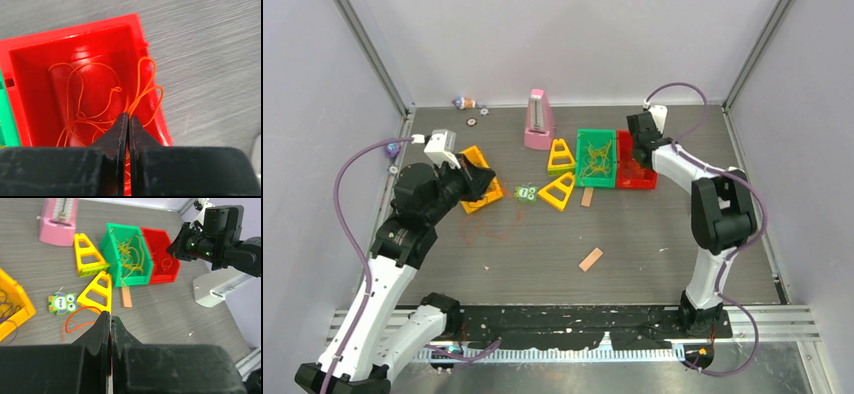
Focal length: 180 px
From the lens, point (235,206) is about 14.2 in away.
Of point (20,328) and the white stand at (219,287), the one farther from the camera is the white stand at (219,287).
Depth-wise, of point (249,296) and point (54,230), the nearer is point (54,230).
The scene depth at point (158,298) is 23.6 in.
Point (53,299) is at a depth of 15.8 in.
Point (231,234) appears at a camera distance of 14.9 in.
As the crow flies, point (231,234) to the white stand at (219,287) is 11.5 in.
